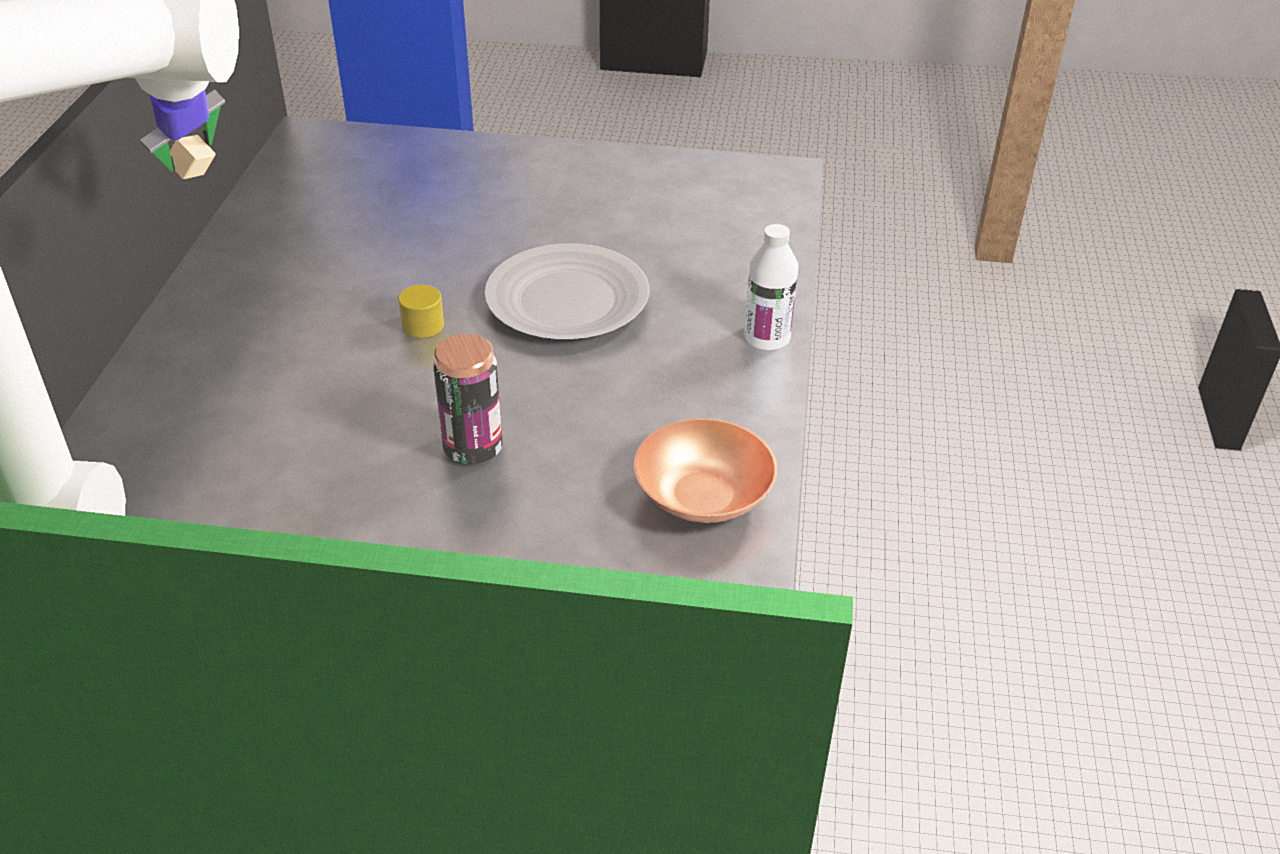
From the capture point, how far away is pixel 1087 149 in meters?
3.69

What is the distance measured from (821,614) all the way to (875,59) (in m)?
3.66

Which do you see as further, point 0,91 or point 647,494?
point 647,494

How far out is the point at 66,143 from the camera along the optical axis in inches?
58.96

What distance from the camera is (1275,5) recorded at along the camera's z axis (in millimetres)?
3878

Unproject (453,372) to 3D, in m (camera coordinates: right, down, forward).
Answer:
(-0.202, -0.059, 1.419)

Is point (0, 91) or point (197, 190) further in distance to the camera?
point (197, 190)

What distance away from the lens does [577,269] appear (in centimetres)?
179.9

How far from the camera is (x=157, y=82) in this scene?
123.1 centimetres

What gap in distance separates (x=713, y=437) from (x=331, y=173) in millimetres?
836

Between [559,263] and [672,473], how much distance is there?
17.37 inches

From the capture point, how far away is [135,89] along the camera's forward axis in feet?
5.38

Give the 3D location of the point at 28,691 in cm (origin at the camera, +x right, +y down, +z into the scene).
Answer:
(-40.5, 17.5, 86.9)

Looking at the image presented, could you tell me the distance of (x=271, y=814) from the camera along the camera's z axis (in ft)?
3.05

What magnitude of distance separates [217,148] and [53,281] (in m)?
0.46

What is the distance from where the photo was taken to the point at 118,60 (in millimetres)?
1097

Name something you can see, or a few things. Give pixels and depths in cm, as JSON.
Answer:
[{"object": "bottle", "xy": [771, 291], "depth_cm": 161.8}, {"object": "plate", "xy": [567, 291], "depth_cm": 176.2}]

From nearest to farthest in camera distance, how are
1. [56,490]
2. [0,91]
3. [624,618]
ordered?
[624,618] < [0,91] < [56,490]
